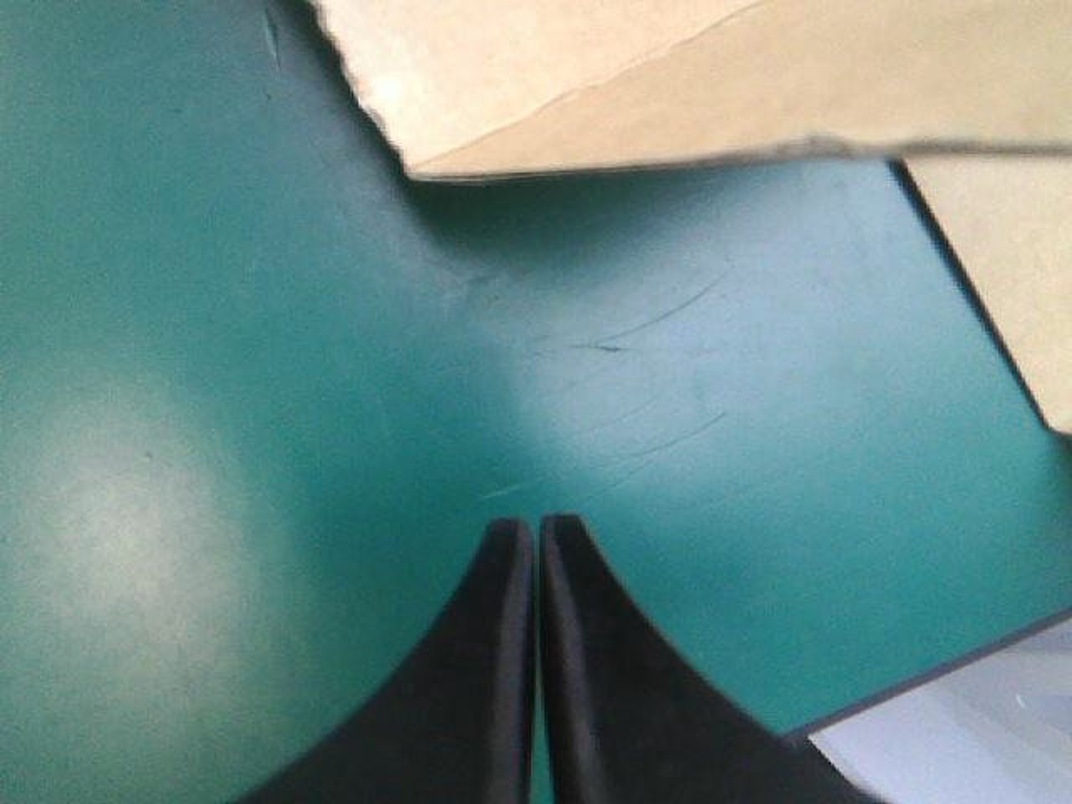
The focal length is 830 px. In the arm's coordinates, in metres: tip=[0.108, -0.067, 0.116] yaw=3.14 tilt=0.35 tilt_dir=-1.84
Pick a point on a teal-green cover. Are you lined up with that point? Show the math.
Teal-green cover: at (201, 335)
Spot straight below the gripper: (515, 513)
Offset right in the image ≈ -0.059 m
Offset up in the image ≈ 0.037 m
Image right, in the arm's axes = (cos(yaw), sin(yaw)) = (cos(3.14), sin(3.14)) = (-1.000, 0.002)
Image up, in the arm's axes = (-sin(yaw), cos(yaw)) = (-0.002, -1.000)
Move = offset right × image right + offset up × image up = -0.059 × (-1.000, 0.002) + 0.037 × (-0.002, -1.000) = (0.059, -0.037) m
Goal = tip + move = (0.108, -0.067) + (0.059, -0.037) = (0.167, -0.104) m
Distance to move = √(0.059² + (-0.037)²) = 0.070 m
Lined up (within 0.02 m)? 0.070 ≥ 0.02, so no
